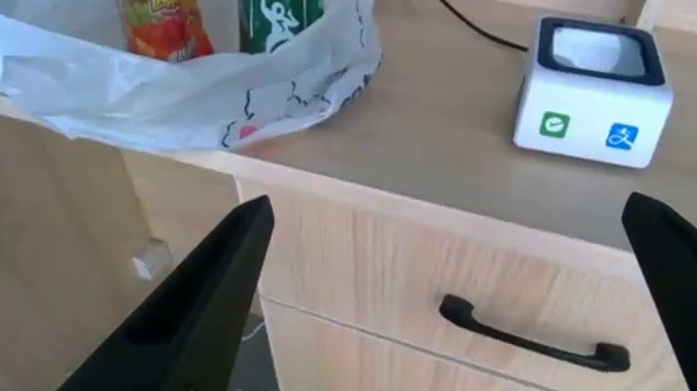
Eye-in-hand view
depth order the bag at <184, 74> vs the drawer handle at <532, 341> - farther: The drawer handle.
the scanner at <595, 96> width estimate: 4 in.
